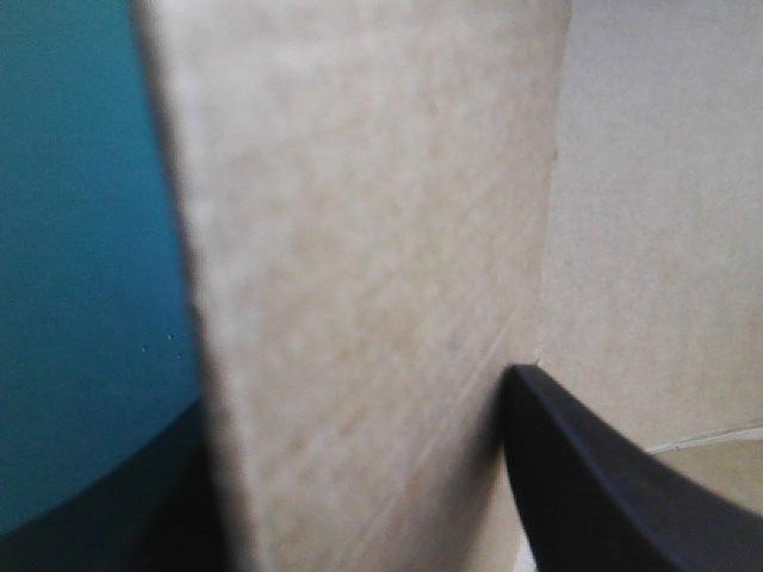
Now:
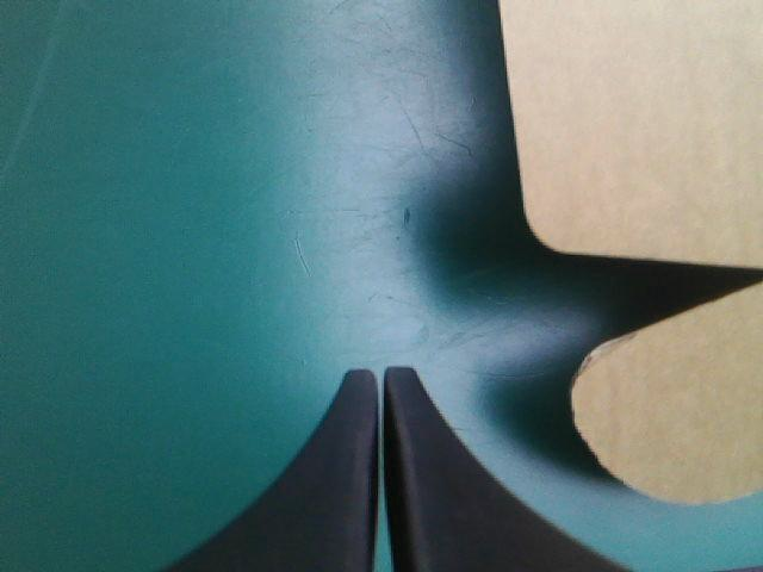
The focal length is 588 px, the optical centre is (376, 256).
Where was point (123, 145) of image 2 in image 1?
out of view
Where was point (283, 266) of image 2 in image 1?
out of view
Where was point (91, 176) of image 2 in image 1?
out of view
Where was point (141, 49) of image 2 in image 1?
out of view
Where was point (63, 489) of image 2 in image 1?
out of view
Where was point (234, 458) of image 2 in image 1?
out of view
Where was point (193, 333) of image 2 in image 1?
out of view
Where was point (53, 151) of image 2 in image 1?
out of view
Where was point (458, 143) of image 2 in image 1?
out of view
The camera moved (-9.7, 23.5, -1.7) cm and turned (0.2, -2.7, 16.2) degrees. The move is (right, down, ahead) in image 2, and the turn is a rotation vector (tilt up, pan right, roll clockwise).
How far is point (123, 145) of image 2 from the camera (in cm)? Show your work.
In image 1: out of view, so can't triangulate
Depth: about 27.8 cm
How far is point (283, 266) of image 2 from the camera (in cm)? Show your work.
In image 1: out of view, so can't triangulate
Depth: about 26.9 cm
